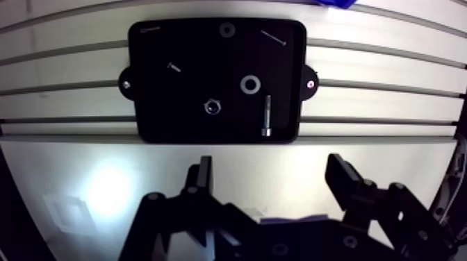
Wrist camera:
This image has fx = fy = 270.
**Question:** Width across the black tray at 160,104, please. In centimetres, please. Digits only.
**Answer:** 15.2

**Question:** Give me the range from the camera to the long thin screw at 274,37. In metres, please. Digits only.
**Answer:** 0.283

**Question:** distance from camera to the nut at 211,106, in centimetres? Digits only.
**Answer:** 31.7

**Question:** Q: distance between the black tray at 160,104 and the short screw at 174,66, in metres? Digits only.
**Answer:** 0.049

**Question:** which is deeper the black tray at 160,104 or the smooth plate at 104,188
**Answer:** smooth plate

